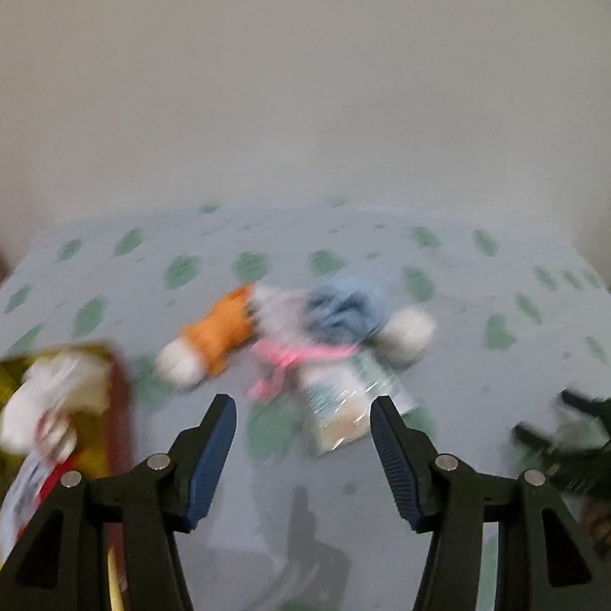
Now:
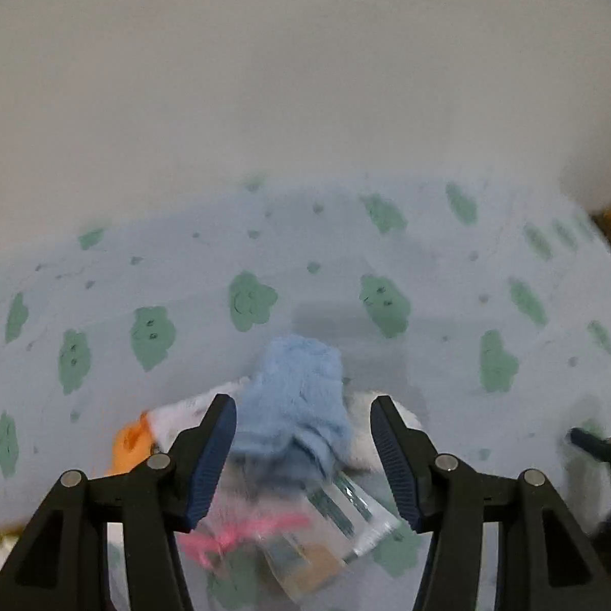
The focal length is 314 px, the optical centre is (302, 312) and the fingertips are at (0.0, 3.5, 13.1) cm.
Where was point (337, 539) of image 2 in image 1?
[366, 395]
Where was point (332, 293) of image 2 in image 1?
[382, 271]
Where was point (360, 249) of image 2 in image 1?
[406, 252]
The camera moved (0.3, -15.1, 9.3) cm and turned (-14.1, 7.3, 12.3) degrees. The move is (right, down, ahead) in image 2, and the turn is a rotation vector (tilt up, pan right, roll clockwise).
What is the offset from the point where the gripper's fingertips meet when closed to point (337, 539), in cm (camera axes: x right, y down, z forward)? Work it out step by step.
In image 1: (366, 395)
Lens distortion: too large to triangulate
Depth ≈ 17.2 cm
Right of the camera ≈ 2.4 cm
Down from the camera ≈ 15.5 cm
From the fingertips = (right, down, depth) − fingertips = (2.4, 15.5, 17.2) − (0.0, 3.5, 13.1) = (2.4, 12.0, 4.1) cm
If I closed now, would that point be between the fingertips? no
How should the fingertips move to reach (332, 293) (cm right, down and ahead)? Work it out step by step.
In image 1: (382, 271)
Lens distortion: small
Corrected for the turn = (382, 271) rotated by (14.1, -7.3, -12.3) degrees = (325, 177)
Parallax in y = 177 − 293 = -116 px
Pixels from centre = 177 − 312 = -135 px
Depth = (focal length × move down − pixels from centre × move ahead) / parallax = (314 × (-15.1) − (-135) × 9.3) / (-116) = (-4741.4 − (-1255.5)) / (-116) = -3485.9 / (-116) = 30.1 cm
Right of the camera = (x − centre x) × depth / focal length = (332 − 302) × 30.1 / 314 = 2.9 cm
Down from the camera = (y − centre y) × depth / focal length = (293 − 312) × 30.1 / 314 = -1.8 cm
From the fingertips = (right, down, depth) − fingertips = (2.9, -1.8, 30.1) − (0.0, 3.5, 13.1) = (2.9, -5.3, 17.0) cm
If I closed now, would that point be between the fingertips? no
